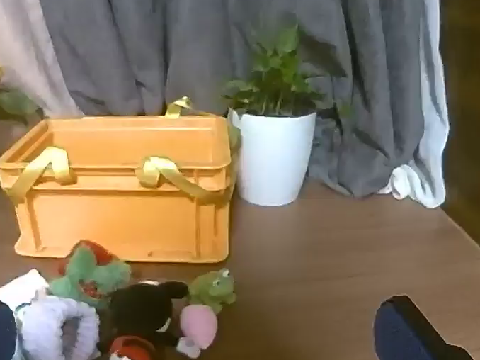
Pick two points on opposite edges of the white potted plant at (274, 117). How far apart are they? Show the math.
Physical size ≈ 25.5 cm
Edges: (263, 42), (288, 202)
Size in the image = √((288 - 263)² + (202 - 42)²) = 162 px
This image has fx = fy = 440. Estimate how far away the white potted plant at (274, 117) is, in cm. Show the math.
Depth = focal length · physical size / size in the image = 440 · 25.5 / 162 = 69.3 cm
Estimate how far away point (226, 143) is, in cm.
54.6
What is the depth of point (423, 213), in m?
0.653
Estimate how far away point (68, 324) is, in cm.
38.2
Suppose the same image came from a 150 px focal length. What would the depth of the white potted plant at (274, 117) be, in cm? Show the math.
Depth = focal length · physical size / size in the image = 150 · 25.5 / 162 = 23.6 cm
